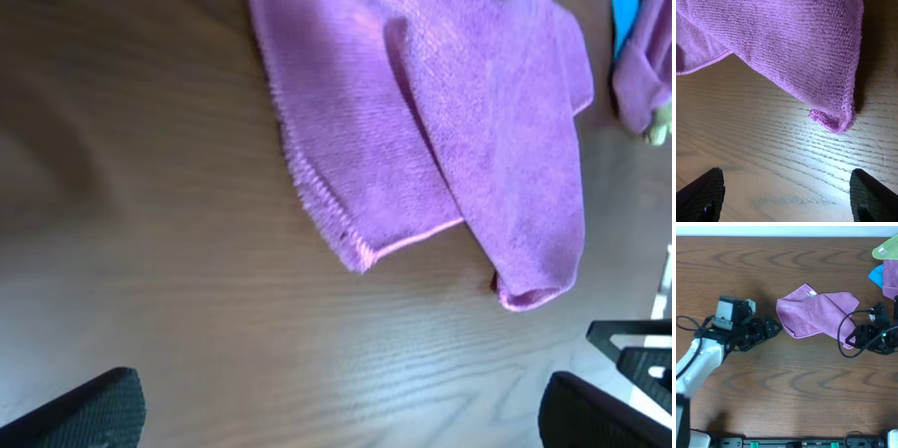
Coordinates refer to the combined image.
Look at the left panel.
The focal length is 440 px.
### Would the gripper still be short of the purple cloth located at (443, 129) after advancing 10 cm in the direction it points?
Yep.

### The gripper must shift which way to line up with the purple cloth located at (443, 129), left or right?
That's right.

